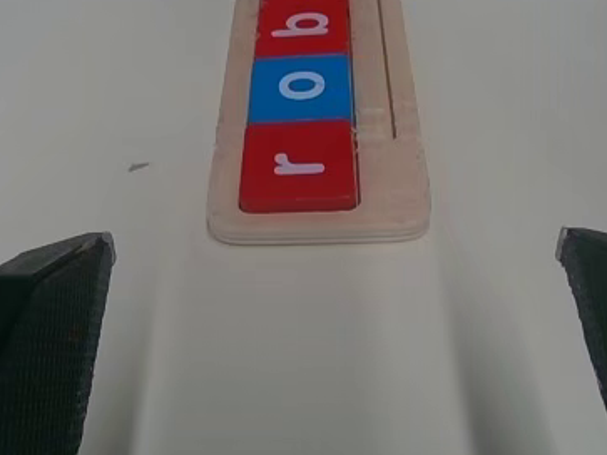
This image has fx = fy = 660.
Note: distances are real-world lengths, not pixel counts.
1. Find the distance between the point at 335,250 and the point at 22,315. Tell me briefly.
Approximately 11 cm.
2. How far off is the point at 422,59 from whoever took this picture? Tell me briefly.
Roughly 22 cm from the viewpoint.
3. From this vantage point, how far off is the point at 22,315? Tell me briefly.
Close to 7 cm.
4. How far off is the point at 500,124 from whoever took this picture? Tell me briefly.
20 cm or so.
